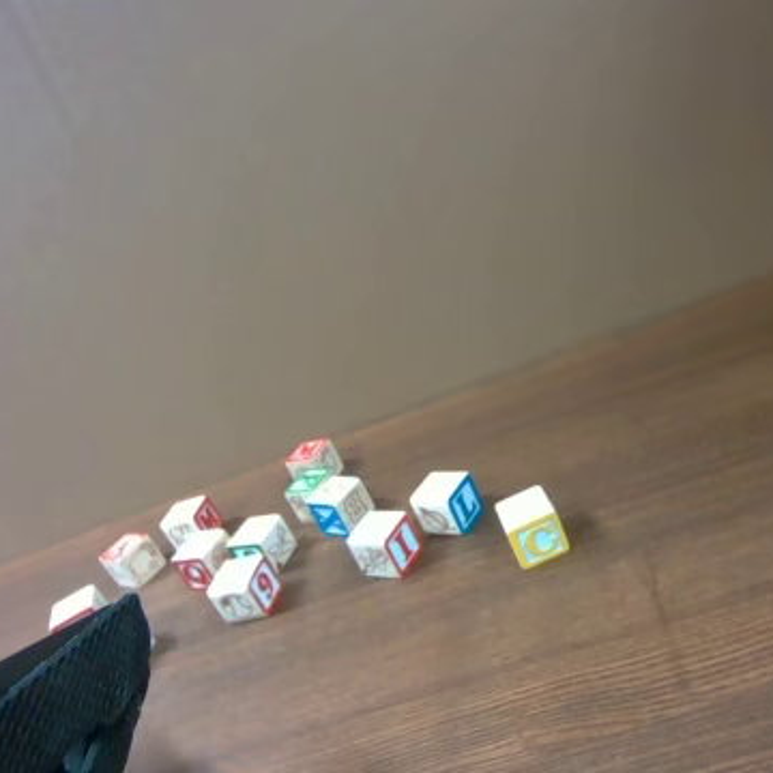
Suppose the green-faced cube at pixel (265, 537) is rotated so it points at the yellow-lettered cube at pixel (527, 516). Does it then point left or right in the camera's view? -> right
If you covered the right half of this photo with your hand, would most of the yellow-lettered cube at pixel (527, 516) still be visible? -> no
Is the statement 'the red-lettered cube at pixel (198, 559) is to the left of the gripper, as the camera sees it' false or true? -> true
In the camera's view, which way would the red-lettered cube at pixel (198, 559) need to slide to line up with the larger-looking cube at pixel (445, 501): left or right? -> right
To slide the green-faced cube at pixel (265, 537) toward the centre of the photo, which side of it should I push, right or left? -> left
